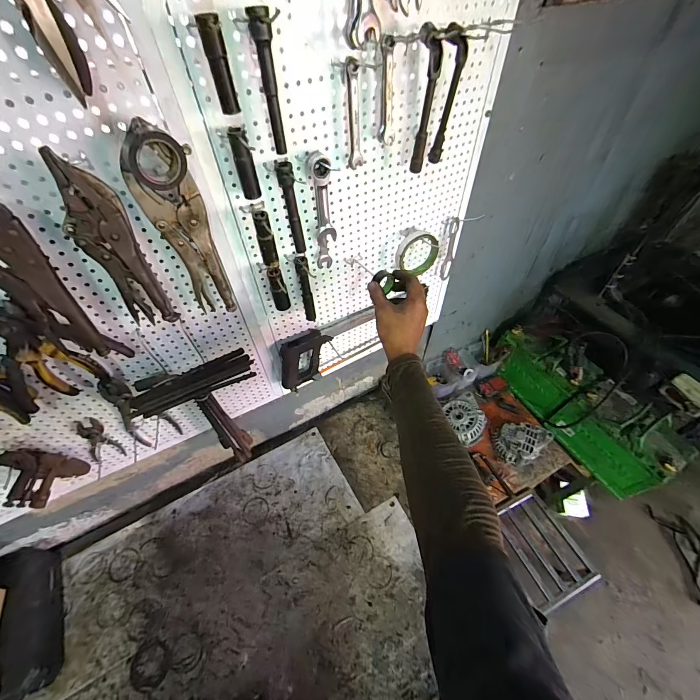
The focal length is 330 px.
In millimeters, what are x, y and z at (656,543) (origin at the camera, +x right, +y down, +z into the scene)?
(1274, 804, 1373)

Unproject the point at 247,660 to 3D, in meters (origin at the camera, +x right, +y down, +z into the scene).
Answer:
(-0.225, 0.684, 0.726)

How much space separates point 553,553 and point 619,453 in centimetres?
45.4

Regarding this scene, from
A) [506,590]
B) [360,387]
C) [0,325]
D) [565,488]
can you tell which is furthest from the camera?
[565,488]

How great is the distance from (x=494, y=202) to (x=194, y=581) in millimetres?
1170

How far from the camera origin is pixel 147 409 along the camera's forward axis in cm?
53.3

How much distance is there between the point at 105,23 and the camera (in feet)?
1.001

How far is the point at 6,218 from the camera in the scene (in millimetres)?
302

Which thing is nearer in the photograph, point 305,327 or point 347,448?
point 305,327

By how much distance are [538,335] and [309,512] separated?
1039 millimetres

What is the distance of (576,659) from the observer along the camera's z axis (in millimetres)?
1139

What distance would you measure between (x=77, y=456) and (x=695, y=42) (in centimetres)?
160.7

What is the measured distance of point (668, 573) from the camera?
1.296 m

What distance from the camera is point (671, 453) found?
3.255ft

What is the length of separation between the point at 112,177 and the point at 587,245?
1.470 metres

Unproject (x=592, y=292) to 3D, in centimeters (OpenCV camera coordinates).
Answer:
(82.4, -19.5, 111.9)

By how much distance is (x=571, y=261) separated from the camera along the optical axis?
4.032ft

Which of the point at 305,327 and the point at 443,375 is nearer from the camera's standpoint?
the point at 305,327

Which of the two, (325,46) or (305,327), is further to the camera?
(305,327)

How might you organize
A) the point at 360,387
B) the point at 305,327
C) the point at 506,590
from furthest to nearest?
the point at 360,387
the point at 305,327
the point at 506,590

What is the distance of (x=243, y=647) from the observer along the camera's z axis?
73.9cm

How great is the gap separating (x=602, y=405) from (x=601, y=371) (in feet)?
0.727

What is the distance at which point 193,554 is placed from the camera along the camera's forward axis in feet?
2.816
